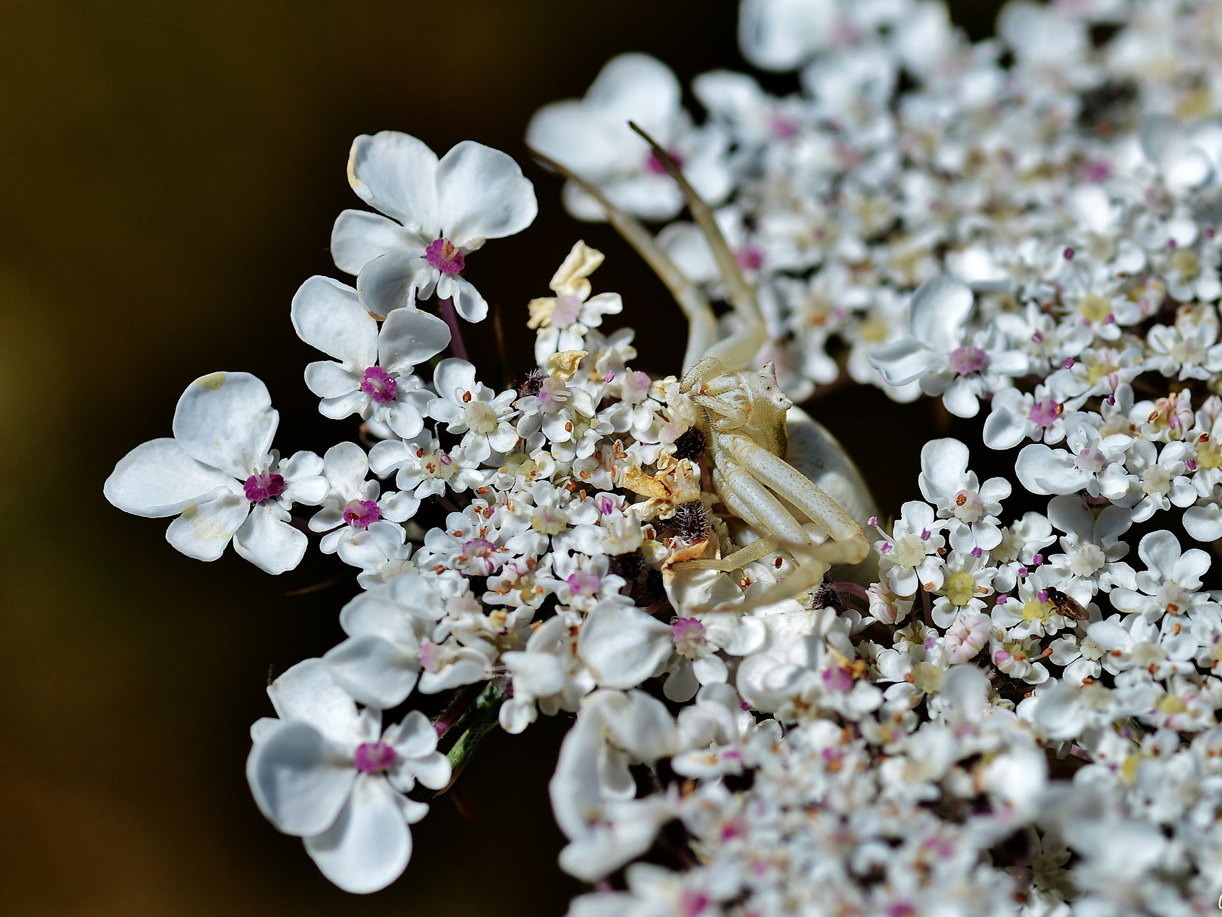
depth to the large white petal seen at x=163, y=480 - 0.036 meters
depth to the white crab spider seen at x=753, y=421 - 0.037 meters
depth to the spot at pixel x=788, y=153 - 0.052 meters
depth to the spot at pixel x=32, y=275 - 0.050 meters
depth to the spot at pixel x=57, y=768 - 0.049 meters
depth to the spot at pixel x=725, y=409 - 0.037 meters
